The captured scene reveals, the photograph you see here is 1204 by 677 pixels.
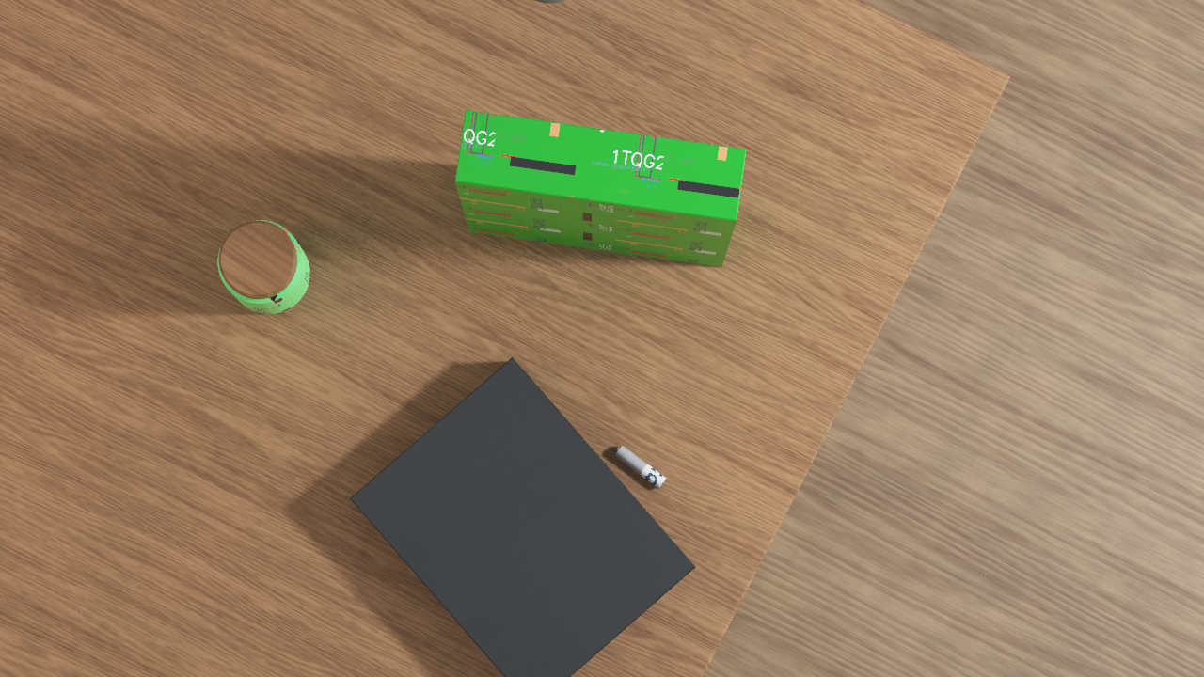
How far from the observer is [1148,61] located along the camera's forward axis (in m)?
3.633

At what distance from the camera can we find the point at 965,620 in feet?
11.751

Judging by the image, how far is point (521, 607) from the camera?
2819 mm

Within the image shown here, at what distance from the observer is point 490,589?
2.820 m

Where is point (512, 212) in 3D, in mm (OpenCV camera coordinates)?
(-67, -95, 2717)

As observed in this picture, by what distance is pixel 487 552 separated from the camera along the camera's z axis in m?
2.823

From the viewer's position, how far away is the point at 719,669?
3.577 meters

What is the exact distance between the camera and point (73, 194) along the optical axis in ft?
9.469

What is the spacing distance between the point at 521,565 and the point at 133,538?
0.310m

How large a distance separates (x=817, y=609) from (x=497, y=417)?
0.832m

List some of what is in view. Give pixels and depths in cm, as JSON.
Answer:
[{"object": "jar", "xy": [263, 266], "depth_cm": 277.2}]

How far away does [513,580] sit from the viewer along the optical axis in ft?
9.256

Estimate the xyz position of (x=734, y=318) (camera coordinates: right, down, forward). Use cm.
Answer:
(10.5, -1.6, 287.8)

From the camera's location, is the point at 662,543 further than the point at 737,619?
No

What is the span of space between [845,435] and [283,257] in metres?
0.970

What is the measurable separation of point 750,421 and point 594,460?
133 millimetres
